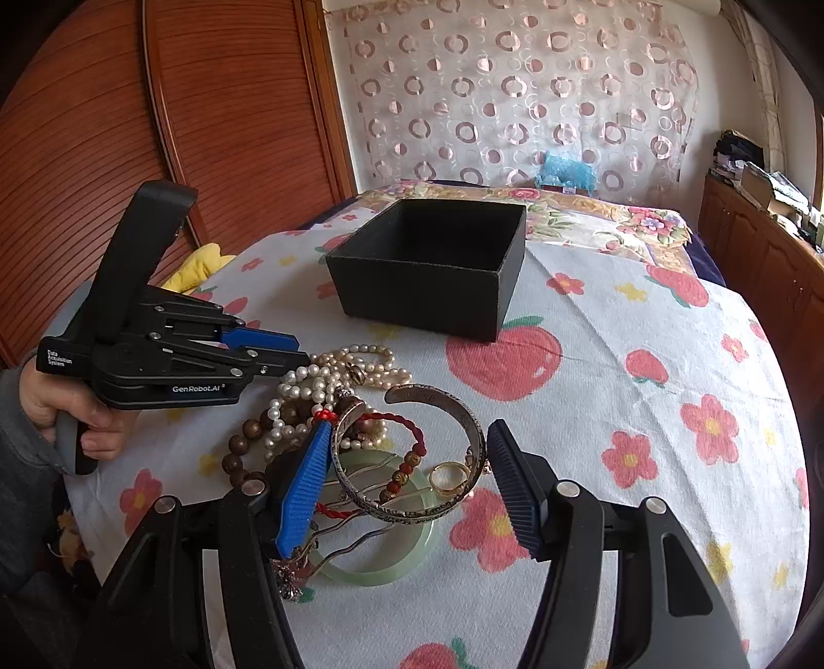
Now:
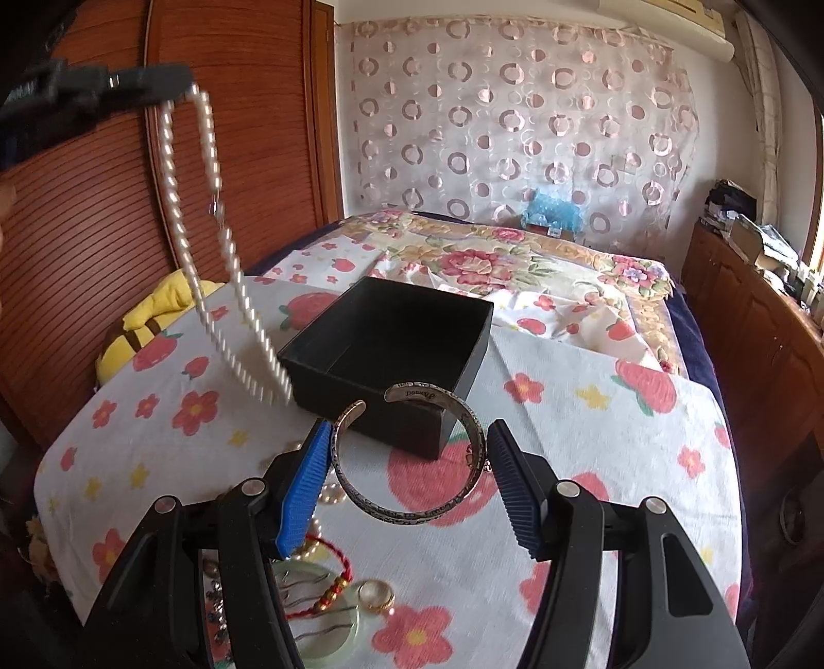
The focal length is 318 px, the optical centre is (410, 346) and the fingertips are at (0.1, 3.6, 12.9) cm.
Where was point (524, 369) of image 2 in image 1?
[562, 270]
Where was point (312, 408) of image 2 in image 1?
[362, 313]
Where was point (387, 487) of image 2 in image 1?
[448, 370]
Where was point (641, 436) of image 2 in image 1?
[683, 323]
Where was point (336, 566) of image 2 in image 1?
[405, 441]
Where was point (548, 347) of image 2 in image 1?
[581, 255]
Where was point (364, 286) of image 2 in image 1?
[400, 206]
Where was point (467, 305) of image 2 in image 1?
[499, 212]
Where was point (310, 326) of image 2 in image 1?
[354, 234]
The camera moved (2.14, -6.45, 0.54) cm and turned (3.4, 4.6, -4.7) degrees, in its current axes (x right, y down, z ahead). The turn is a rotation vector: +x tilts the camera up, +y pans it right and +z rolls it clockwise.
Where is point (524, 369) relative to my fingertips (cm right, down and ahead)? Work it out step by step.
Match in image 1: (562, 270)
Lens distortion: too large to triangulate
Depth ≈ 27.6 cm
Right of the camera ≈ 10.3 cm
Down from the camera ≈ 2.0 cm
From the fingertips = (right, down, depth) − fingertips = (10.3, 2.0, 27.6) − (0.1, 3.6, 12.9) = (10.2, -1.6, 14.7) cm
Between the fingers? no
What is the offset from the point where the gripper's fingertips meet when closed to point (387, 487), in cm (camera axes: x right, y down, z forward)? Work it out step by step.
Match in image 1: (448, 370)
Lens distortion: too large to triangulate
Depth ≈ 19.6 cm
Right of the camera ≈ -1.5 cm
Down from the camera ≈ 9.3 cm
From the fingertips = (right, down, depth) − fingertips = (-1.5, 9.3, 19.6) − (0.1, 3.6, 12.9) = (-1.6, 5.7, 6.7) cm
Between the fingers? no
